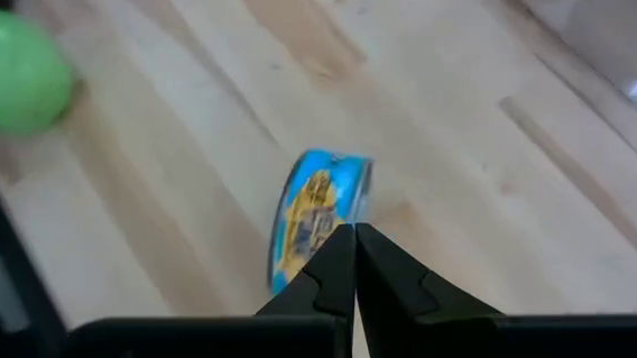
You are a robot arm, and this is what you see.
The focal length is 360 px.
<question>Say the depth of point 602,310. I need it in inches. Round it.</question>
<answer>Roughly 8 in</answer>
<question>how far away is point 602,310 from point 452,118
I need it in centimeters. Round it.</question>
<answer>Roughly 14 cm</answer>
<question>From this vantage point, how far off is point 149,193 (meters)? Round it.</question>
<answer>Roughly 0.26 m</answer>
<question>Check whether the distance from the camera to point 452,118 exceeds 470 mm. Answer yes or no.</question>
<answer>No</answer>
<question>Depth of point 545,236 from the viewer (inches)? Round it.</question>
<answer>Roughly 9 in</answer>
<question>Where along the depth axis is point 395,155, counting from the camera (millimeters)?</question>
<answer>Roughly 241 mm</answer>
